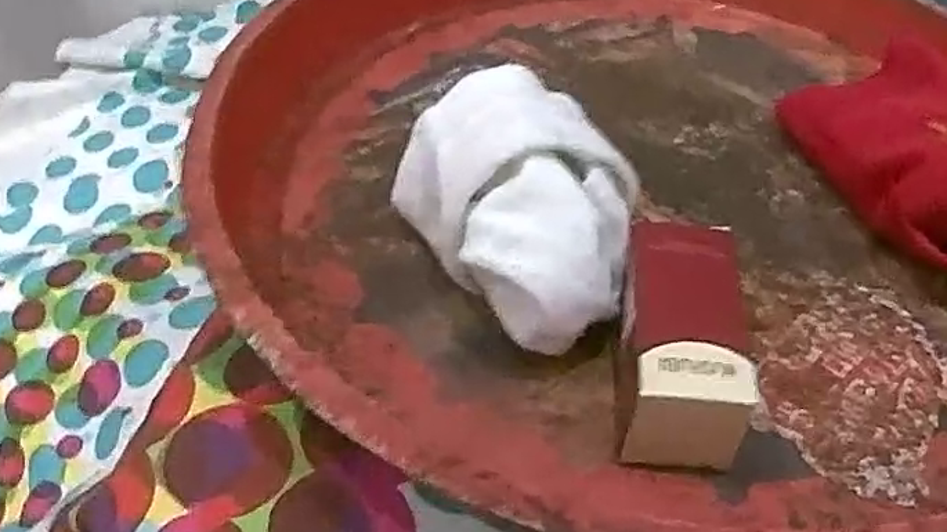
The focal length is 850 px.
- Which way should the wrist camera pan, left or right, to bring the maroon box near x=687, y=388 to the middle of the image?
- Right
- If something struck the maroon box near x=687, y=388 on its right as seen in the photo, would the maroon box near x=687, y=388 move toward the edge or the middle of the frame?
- The middle
